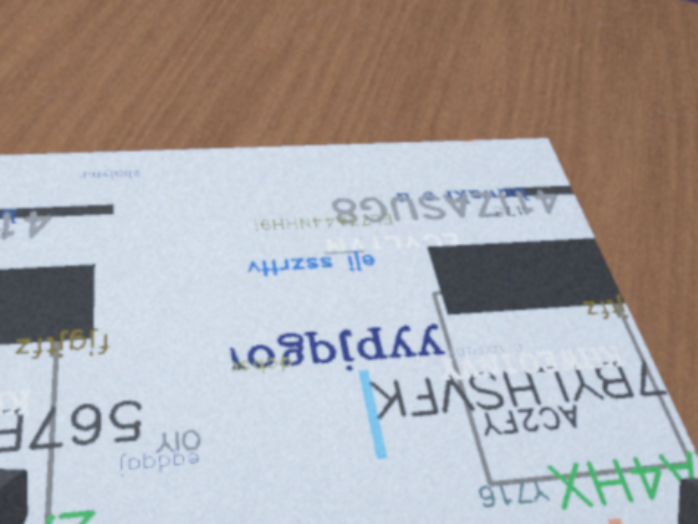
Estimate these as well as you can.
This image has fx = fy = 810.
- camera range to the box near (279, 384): 7.7 inches.
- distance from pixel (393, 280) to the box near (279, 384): 1.8 inches.
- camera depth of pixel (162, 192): 9.0 inches.
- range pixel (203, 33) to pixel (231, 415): 8.3 inches.
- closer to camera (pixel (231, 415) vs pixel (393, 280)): Pixel (231, 415).
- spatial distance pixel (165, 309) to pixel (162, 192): 1.6 inches.
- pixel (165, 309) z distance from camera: 8.0 inches.
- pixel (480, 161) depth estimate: 10.0 inches.
